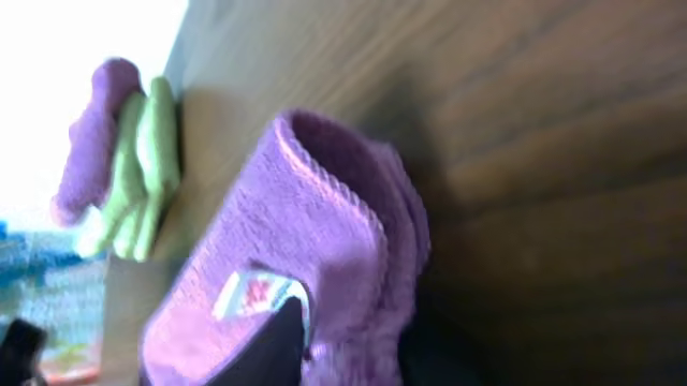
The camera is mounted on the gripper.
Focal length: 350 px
How far from the cloth at (322, 214) is the white tag at (252, 292) in mm? Answer in JSON.
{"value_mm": 40}
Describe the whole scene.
A folded purple cloth with a white tag lies on a brown wooden surface, with dark gripper fingers at the bottom edge of the view. Further back, blurred purple and light green cloths sit side by side. The background beyond the surface is bright and out of focus.
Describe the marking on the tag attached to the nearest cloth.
The tag has a blurry reddish-pink mark on a white background.
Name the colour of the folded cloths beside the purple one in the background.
Light green.
how far is the point at (435, 205) from the point at (147, 158) in real life
Answer in mm. Answer in JSON.
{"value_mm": 282}
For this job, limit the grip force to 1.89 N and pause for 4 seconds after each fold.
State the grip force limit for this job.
1.89 N
If I'm looking through this camera, how far away is the white tag at (252, 292) in mm? Answer in JSON.
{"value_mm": 108}
Under 200 mm from the camera, the point at (147, 158)? Answer in JSON.
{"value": false}
